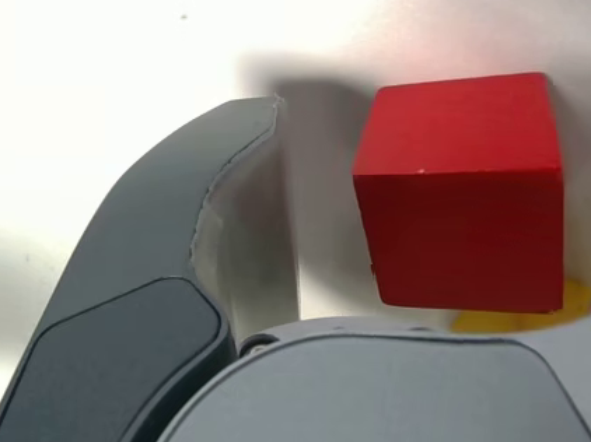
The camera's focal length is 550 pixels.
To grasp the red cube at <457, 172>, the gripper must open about 4 centimeters.
